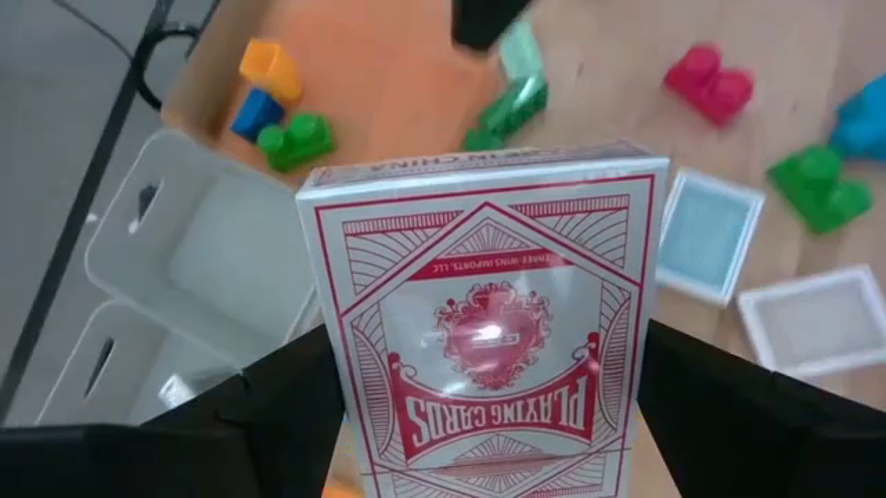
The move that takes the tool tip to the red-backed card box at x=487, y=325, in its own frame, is 0.2 cm to the left, 1.2 cm up and 1.8 cm back.
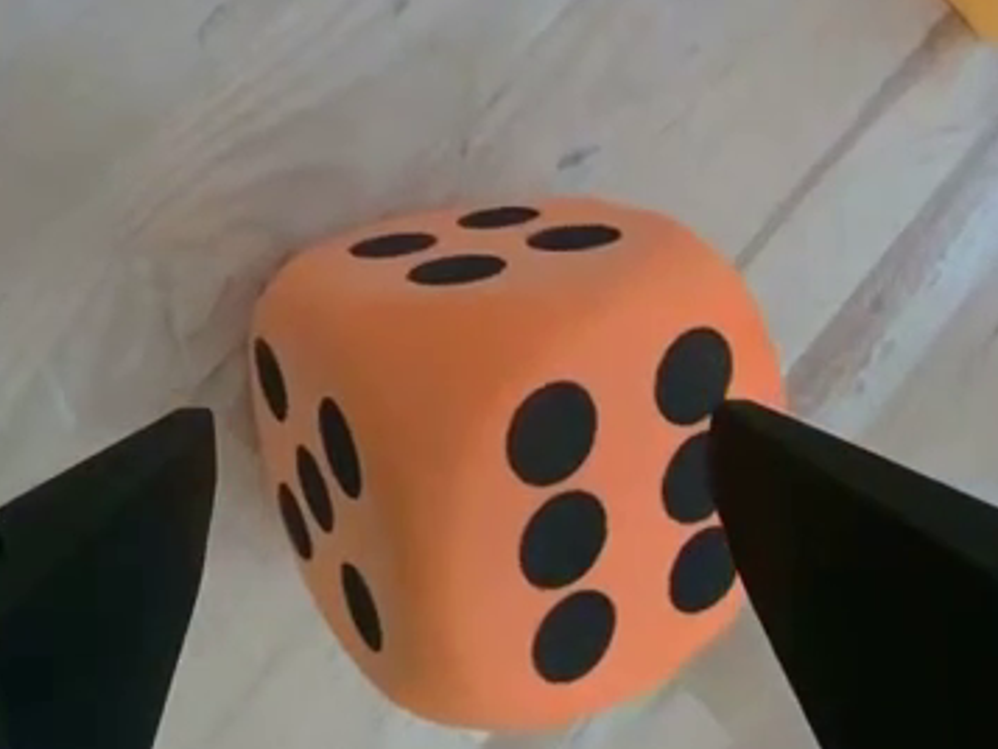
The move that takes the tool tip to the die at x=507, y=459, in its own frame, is 0.9 cm to the right, 1.5 cm down and 1.8 cm forward.
